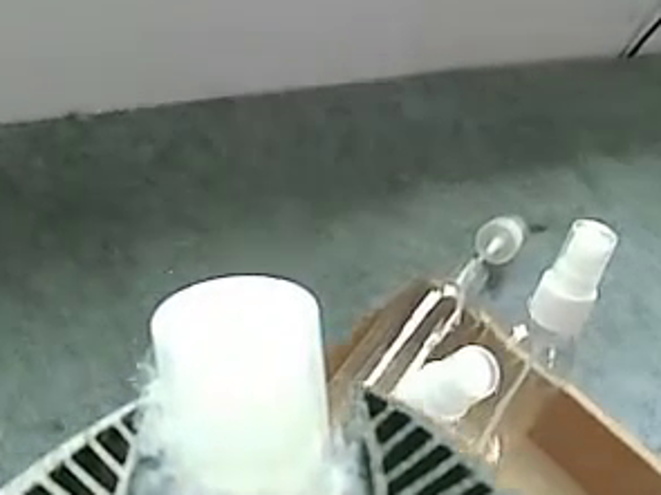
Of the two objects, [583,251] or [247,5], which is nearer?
[583,251]

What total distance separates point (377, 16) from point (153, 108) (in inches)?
5.66

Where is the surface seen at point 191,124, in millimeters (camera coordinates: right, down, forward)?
(-81, -72, 584)

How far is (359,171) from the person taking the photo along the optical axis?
59.7 centimetres

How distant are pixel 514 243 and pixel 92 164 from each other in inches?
9.28

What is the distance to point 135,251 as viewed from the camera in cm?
51.5

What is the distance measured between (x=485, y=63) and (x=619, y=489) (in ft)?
1.035

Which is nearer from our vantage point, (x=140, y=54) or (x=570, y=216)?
(x=140, y=54)

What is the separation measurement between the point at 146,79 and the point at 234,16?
0.199 ft

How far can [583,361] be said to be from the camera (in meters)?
0.553

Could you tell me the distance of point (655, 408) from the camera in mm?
545

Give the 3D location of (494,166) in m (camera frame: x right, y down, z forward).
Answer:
(0.100, -0.049, 0.632)

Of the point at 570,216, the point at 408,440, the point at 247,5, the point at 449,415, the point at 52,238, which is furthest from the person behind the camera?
the point at 570,216

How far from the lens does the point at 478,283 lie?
567mm

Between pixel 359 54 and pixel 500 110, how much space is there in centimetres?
10.5

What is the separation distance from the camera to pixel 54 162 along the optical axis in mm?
537

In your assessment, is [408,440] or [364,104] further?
[364,104]

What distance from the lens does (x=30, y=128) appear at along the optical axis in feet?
1.795

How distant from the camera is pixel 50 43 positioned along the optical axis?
0.518m

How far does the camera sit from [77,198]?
1.727 feet

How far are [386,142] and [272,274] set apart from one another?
135mm

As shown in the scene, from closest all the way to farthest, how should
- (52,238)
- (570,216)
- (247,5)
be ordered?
(52,238) → (247,5) → (570,216)

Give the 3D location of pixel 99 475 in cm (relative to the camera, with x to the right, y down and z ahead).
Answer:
(-2.7, 2.7, 11.6)
